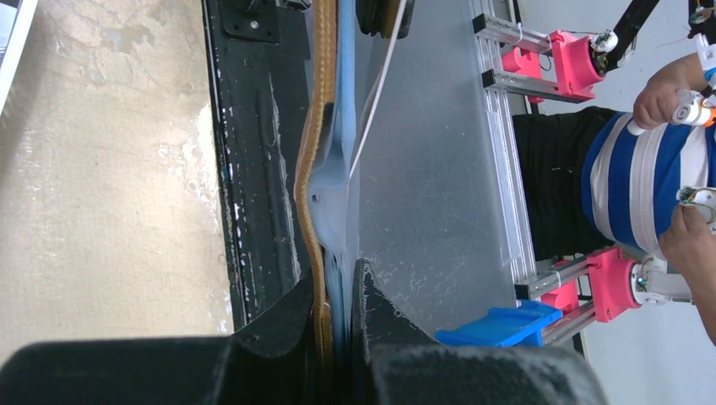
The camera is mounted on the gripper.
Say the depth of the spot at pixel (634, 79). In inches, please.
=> Its depth is about 73.6 inches.
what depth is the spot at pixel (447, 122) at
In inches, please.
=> Depth: 24.9 inches.
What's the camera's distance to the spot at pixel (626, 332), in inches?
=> 77.4 inches.
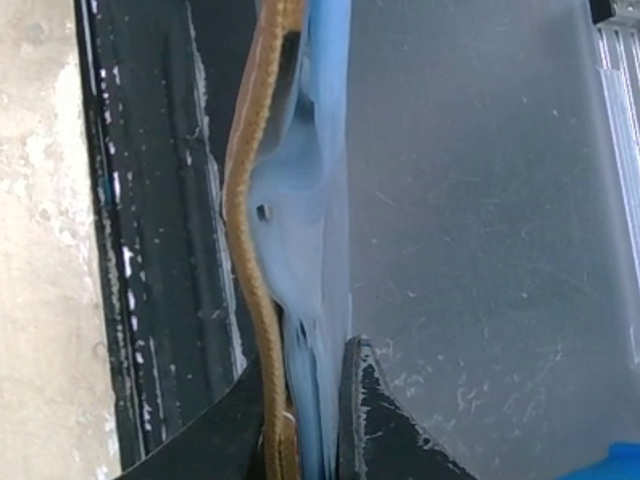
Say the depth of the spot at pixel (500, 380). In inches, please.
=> Its depth is about 22.1 inches.
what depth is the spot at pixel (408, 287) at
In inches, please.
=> Depth: 20.6 inches.
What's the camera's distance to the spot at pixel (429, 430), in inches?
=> 20.3 inches.
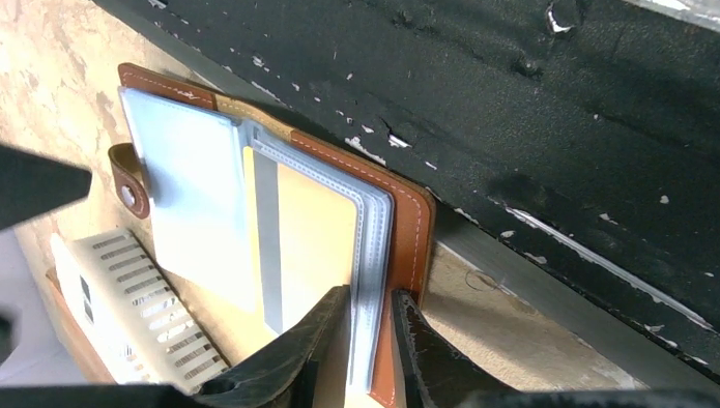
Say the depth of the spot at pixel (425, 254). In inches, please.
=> Its depth is about 5.1 inches.
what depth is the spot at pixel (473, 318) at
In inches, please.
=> Depth: 5.2 inches.
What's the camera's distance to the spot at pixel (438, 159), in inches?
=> 4.6 inches.
